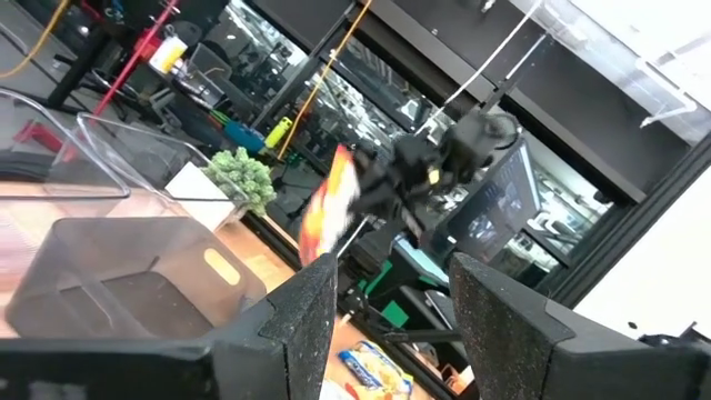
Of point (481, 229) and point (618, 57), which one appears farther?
point (618, 57)

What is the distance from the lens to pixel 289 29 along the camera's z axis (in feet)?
11.262

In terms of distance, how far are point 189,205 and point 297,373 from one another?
1.401 feet

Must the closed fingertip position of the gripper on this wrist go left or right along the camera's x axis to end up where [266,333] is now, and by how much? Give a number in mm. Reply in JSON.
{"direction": "left", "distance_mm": 26}

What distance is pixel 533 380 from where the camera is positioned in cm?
6.2

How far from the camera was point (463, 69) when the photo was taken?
330.6 cm

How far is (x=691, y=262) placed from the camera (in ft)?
8.985

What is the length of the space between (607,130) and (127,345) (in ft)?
12.982

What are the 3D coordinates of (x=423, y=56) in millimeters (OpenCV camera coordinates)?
(614, -1394, 3380)

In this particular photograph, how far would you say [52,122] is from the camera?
36.0 centimetres

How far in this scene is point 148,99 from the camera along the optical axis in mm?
2719

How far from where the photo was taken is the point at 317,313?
0.078 m

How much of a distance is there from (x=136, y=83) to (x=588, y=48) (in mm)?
3634

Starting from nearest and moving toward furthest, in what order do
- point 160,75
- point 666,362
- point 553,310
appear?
point 666,362 → point 553,310 → point 160,75

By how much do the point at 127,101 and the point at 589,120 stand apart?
3.899 meters

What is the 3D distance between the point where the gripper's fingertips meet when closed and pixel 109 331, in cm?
28.1

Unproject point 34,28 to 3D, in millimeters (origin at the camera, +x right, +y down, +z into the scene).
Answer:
(-2555, -1385, 2813)

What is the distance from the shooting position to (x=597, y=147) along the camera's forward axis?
10.569 ft

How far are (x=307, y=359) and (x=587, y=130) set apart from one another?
384.0cm

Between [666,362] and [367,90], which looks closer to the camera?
[666,362]

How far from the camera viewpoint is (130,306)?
374 millimetres

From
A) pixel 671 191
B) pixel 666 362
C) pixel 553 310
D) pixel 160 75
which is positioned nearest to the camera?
pixel 666 362

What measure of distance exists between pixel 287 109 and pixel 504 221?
2.700m

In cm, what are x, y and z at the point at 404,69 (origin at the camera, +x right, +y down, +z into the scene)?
(44.2, -128.8, 343.8)

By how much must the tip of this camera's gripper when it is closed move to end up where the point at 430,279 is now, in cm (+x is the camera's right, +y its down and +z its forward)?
(23.4, 23.9, 111.7)

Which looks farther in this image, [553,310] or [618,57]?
[618,57]

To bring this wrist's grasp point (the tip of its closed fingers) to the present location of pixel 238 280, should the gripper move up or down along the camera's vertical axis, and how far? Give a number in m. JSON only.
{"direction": "down", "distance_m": 0.077}
